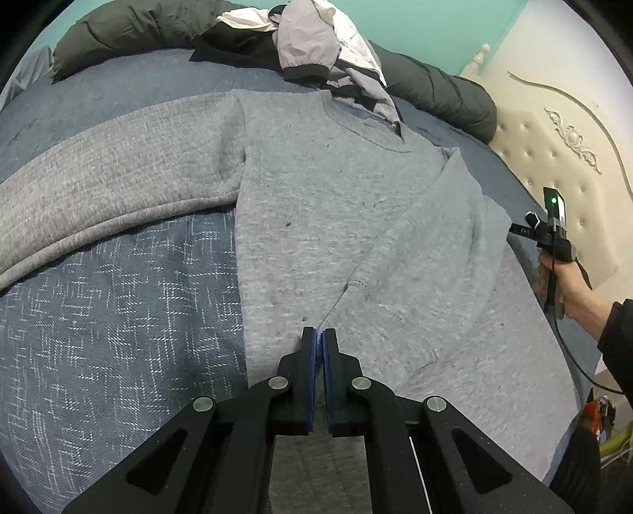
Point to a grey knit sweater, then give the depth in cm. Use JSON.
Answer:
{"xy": [316, 189], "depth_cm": 19.7}

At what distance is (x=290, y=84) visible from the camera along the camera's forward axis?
1.279ft

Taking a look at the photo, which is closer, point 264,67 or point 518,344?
point 518,344

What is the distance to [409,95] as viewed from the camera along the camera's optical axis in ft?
2.227

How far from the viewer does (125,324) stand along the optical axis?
100 mm

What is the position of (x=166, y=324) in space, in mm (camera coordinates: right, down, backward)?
(-80, 30, -111)

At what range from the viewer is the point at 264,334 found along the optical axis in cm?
12.5

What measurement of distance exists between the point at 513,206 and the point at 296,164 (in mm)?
701

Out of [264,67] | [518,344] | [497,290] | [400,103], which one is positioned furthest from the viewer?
[400,103]

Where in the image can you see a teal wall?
(434, 28)

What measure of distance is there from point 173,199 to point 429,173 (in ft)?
1.090

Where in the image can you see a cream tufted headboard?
(554, 150)

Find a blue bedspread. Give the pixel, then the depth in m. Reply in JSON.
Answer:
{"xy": [118, 296], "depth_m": 0.104}

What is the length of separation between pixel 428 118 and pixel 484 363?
2.777 feet

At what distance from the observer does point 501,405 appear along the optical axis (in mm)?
151

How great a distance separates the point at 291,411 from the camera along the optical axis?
68mm

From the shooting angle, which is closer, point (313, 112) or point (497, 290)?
point (497, 290)

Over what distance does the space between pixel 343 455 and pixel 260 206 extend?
16.3 cm

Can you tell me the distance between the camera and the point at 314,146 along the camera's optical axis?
237 mm

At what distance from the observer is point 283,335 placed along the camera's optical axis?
5.03 inches

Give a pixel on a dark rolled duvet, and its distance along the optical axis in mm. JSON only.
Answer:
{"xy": [434, 91], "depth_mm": 669}

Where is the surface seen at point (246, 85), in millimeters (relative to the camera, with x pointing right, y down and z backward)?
(-118, -312, -315)
